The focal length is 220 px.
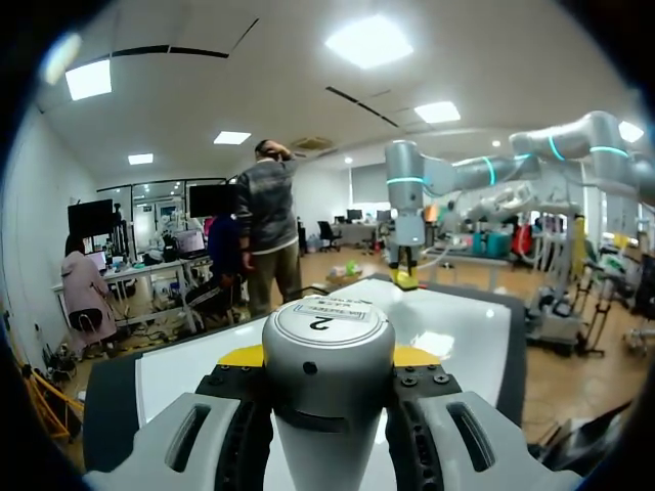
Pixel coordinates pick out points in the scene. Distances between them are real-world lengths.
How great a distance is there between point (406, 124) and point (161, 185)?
5.897 m

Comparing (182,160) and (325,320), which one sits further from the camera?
(182,160)

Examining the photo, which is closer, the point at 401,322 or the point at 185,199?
the point at 401,322

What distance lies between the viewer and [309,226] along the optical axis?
5891mm

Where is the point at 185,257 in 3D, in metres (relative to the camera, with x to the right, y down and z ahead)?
(-1.385, 0.035, 1.708)

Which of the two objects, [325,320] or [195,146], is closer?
[325,320]

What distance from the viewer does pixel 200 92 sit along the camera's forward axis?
1664 millimetres

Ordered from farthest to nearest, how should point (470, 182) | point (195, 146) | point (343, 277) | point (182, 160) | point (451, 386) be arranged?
point (182, 160)
point (195, 146)
point (343, 277)
point (470, 182)
point (451, 386)

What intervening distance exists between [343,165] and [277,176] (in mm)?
4906

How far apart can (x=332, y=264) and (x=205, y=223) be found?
279.8 centimetres

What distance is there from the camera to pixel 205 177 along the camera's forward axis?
4978 millimetres

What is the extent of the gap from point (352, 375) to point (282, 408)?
0.036m

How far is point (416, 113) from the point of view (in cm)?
267.0

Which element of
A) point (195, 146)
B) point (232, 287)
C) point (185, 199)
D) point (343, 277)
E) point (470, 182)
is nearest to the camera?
point (470, 182)

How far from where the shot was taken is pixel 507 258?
1.218 m

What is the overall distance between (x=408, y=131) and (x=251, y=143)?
3116 millimetres

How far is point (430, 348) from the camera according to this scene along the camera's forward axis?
40.7cm

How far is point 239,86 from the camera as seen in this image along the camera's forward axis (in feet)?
5.838

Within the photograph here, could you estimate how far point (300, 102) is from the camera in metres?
2.410

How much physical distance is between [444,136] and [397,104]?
1418 millimetres

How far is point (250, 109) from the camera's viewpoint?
95.35 inches

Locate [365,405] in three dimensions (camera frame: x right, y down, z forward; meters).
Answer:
(0.013, 0.058, 0.068)

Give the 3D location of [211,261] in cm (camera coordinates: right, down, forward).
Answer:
(-93.5, 6.1, 148.6)
